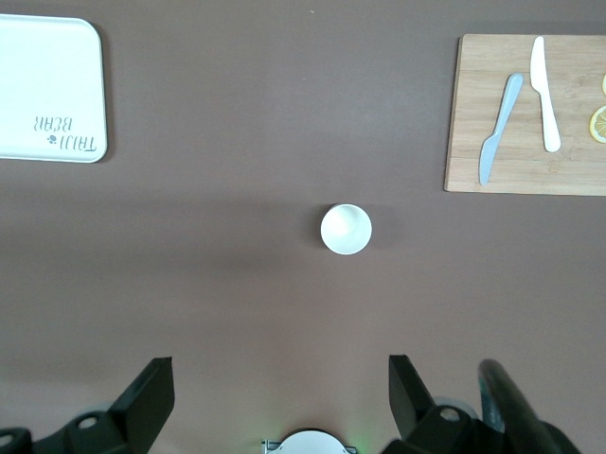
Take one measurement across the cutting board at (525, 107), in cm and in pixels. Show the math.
Physical size ≈ 24.3 cm
Opposite edges: (524, 193), (527, 35)
Size in the image = √((527 − 524)² + (193 − 35)²) = 158 px
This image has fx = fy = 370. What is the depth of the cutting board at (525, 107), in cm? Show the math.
Distance from the camera = focal length × physical size / size in the image = 370 × 24.3 / 158 = 56.9 cm
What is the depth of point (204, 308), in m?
0.669
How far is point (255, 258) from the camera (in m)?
0.646
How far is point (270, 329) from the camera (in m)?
0.675
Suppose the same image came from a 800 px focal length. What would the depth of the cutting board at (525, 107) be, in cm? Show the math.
Distance from the camera = focal length × physical size / size in the image = 800 × 24.3 / 158 = 123.0 cm
